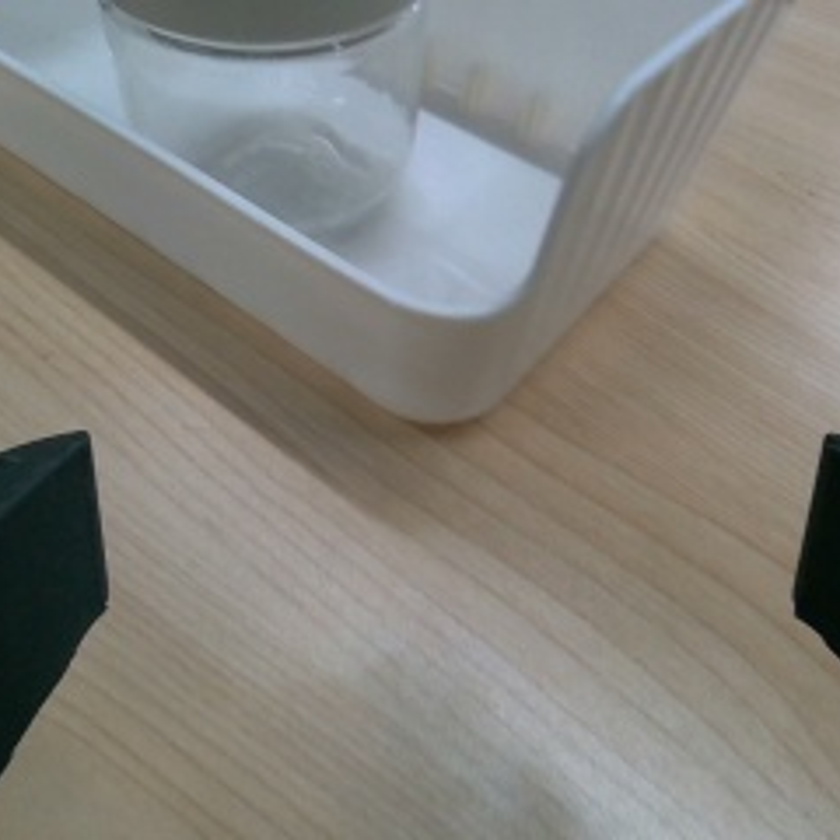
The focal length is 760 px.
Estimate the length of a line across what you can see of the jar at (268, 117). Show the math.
Actual size ≈ 7.4 cm
Edge pixels: (127, 117), (414, 117)
Apparent size = 414 − 127 = 287 px
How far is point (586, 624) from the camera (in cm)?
16.4
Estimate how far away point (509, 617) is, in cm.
16.4
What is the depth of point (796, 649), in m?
0.16
